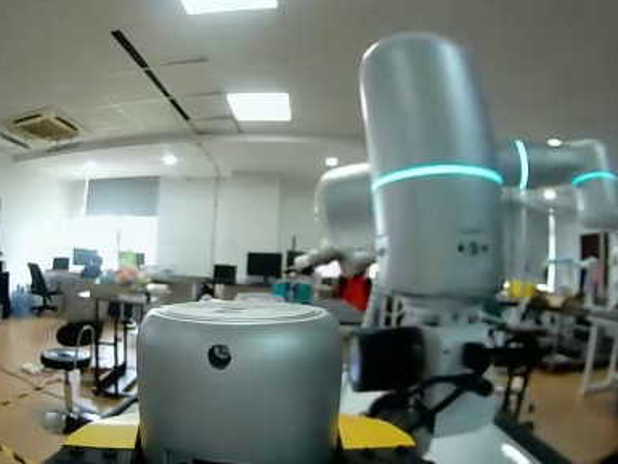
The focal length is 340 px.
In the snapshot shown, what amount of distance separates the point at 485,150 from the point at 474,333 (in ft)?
0.384

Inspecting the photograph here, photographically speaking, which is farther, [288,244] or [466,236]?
[288,244]

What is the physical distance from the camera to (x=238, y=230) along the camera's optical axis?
4895mm

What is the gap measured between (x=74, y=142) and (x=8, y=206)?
4.943 feet

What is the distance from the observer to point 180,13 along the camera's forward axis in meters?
1.836

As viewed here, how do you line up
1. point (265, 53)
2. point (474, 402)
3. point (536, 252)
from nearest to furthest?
1. point (474, 402)
2. point (265, 53)
3. point (536, 252)

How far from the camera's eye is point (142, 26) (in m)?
1.880

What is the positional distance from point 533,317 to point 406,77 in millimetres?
2672

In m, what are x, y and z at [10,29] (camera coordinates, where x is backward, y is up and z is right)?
(-1.388, 1.584, -1.981)

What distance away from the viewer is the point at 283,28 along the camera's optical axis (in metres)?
2.115

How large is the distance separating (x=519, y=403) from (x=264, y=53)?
3.159 meters

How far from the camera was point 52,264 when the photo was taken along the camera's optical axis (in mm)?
4494

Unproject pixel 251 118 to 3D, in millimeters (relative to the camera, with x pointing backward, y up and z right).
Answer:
(-3564, 1263, -592)

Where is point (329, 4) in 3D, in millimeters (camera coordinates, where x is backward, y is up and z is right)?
(-1851, 1478, 207)

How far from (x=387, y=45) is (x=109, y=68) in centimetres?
298.7

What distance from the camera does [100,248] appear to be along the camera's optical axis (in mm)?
4661

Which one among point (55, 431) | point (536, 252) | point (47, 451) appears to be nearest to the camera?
point (47, 451)

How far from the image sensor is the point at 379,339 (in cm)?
20.4

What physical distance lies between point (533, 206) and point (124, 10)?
5.502 m

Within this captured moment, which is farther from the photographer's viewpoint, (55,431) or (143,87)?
(143,87)

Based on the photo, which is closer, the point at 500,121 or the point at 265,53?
the point at 265,53

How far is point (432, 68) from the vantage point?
204 mm

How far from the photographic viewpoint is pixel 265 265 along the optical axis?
15.484ft
